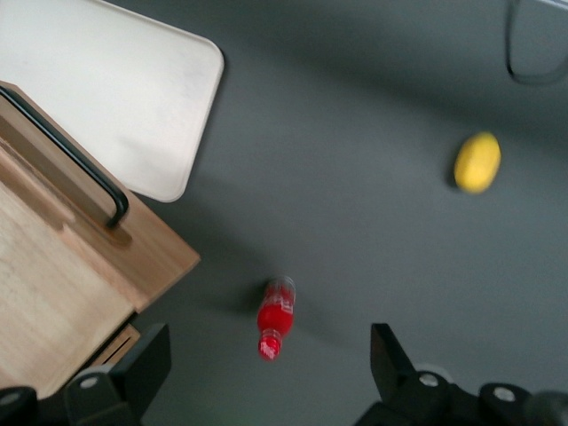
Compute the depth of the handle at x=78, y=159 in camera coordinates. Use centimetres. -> Approx. 29.0 cm.
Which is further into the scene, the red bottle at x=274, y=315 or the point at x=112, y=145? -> The point at x=112, y=145.
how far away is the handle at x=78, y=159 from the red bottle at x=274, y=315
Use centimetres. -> Approx. 30.5 cm.
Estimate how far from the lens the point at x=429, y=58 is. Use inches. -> Approx. 20.7 in.
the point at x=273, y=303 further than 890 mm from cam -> No.
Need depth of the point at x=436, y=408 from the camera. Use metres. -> Approx. 0.082 m.
